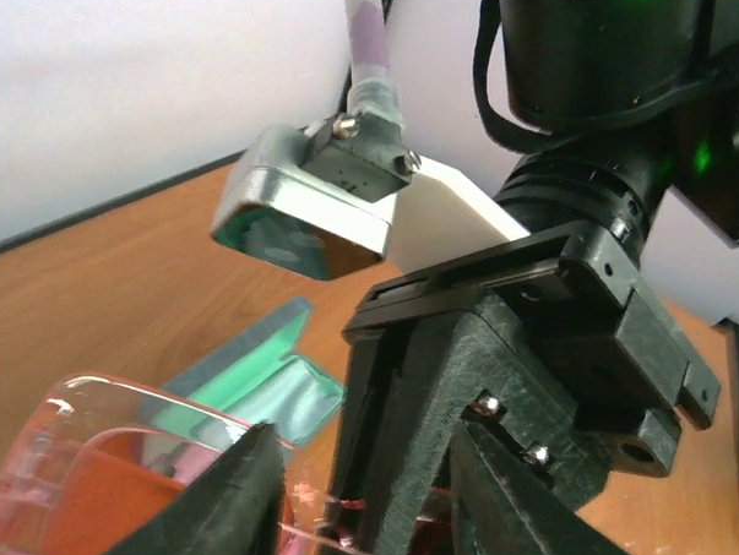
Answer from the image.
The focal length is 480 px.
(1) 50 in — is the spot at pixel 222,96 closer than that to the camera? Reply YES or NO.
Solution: YES.
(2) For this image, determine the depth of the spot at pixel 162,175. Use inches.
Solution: 23.8 in.
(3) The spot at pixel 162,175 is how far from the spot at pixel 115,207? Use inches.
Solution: 3.5 in.
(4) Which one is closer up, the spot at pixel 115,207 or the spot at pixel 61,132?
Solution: The spot at pixel 61,132.
